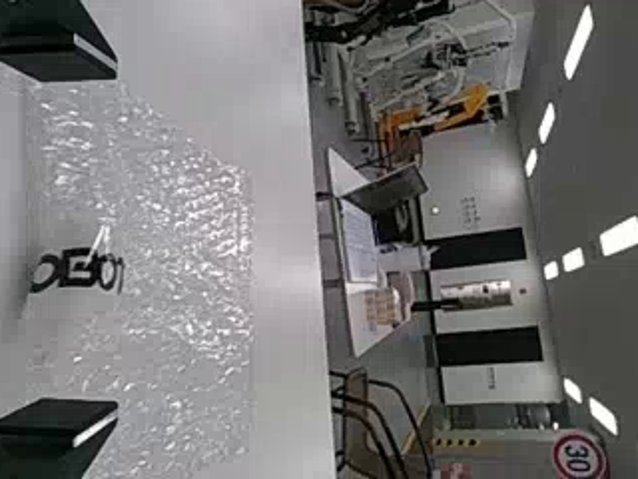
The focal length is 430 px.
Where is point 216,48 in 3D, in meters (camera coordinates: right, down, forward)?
(-0.113, -0.211, 0.479)

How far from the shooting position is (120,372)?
239 mm

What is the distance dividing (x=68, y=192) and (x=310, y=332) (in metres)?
0.418

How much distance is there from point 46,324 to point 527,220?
959.6 centimetres

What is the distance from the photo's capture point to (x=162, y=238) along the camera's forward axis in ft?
0.937

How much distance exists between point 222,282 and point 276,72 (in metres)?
0.394

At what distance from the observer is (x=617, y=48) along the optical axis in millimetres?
4151

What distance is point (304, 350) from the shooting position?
57.3 cm

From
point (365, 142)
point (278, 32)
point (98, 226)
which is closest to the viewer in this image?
point (98, 226)

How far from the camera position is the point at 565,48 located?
5601 mm

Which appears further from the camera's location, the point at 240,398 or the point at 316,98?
the point at 316,98

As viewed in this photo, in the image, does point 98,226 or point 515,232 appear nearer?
point 98,226

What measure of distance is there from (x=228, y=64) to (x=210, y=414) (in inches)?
14.87

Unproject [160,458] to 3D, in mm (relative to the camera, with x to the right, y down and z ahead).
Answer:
(-96, 133, 264)

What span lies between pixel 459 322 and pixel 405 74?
19.917ft

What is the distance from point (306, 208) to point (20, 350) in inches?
18.77

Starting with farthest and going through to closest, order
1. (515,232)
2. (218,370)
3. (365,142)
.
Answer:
(515,232)
(365,142)
(218,370)

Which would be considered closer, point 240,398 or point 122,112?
point 122,112

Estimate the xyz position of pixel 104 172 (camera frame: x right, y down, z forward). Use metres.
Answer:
(-0.125, -0.039, 0.255)

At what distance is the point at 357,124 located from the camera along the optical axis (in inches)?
187.15

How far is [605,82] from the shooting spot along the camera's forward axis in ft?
14.906

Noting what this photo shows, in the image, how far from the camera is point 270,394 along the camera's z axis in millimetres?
471

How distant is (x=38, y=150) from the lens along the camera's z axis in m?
0.221
